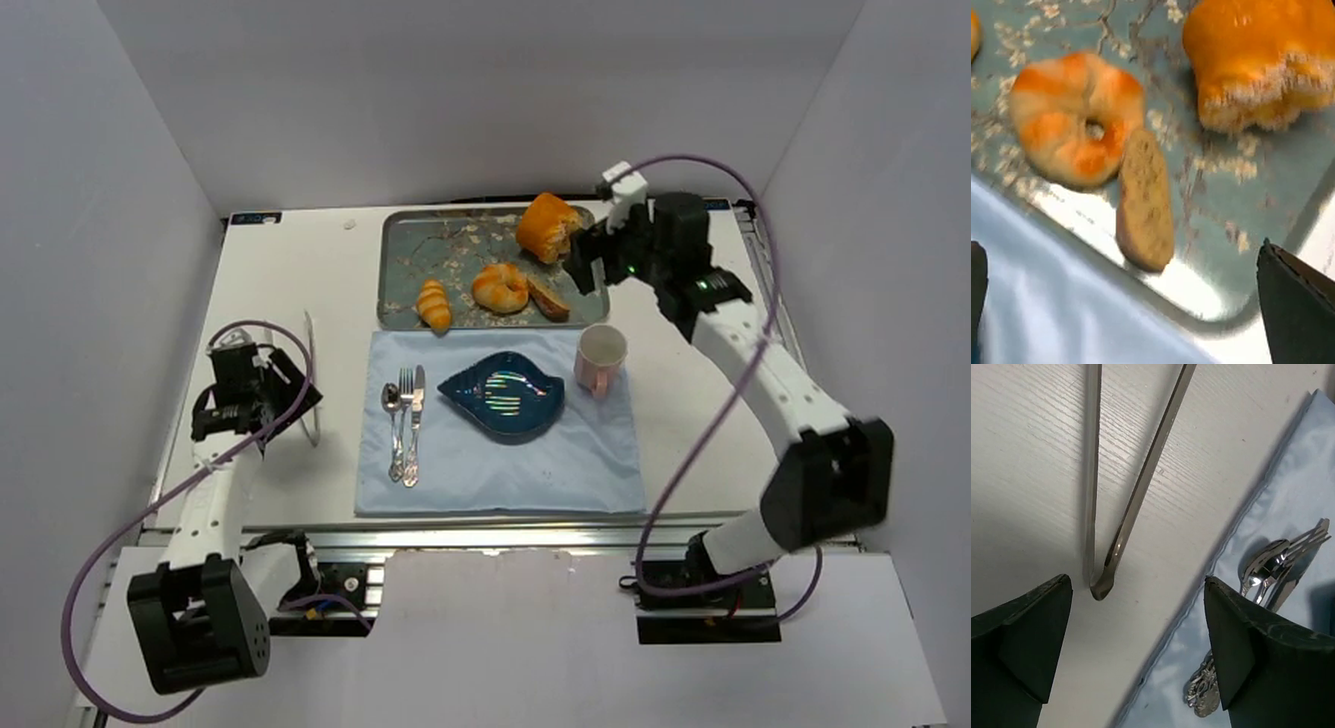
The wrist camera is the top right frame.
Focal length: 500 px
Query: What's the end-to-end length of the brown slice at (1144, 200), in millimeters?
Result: Maybe 109 mm.
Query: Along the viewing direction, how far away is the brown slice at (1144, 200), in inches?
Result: About 14.6 in from the camera.
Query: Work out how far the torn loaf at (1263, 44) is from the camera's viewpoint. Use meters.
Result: Depth: 0.345 m.
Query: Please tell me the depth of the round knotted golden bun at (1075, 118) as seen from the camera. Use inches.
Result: 15.3 in or so.
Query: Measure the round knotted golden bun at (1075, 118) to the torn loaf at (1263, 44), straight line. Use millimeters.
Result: About 149 mm apart.
